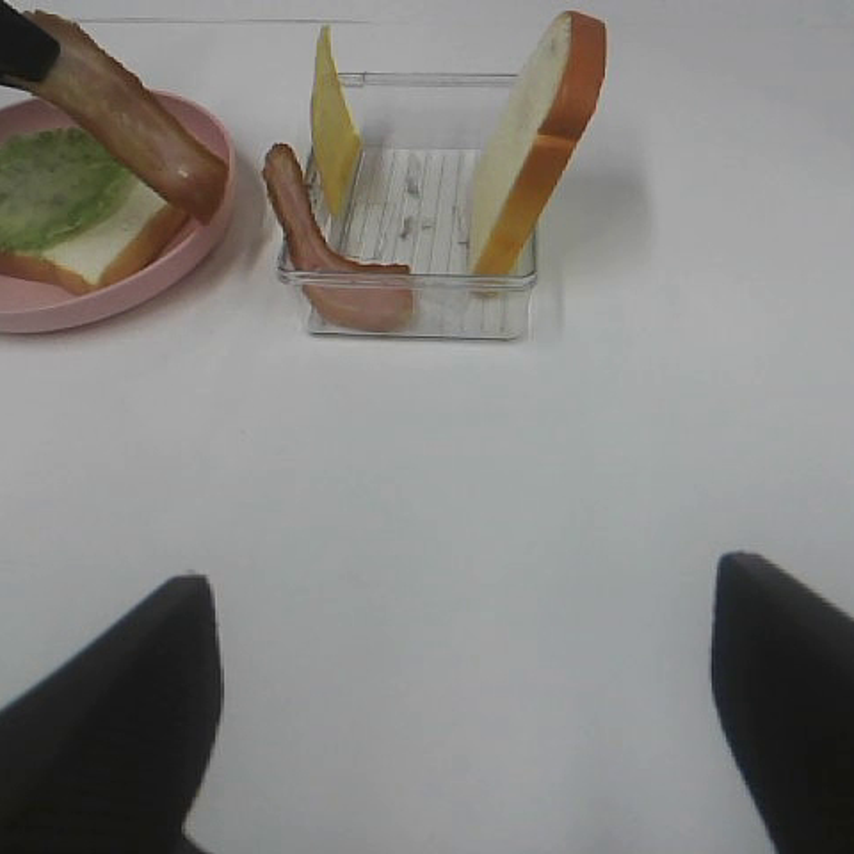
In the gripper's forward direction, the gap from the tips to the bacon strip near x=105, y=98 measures 36.5 cm.
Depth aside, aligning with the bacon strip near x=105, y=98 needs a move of 16.2 cm left and 5.1 cm up.
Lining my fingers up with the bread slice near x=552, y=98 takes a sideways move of 5.4 cm right.
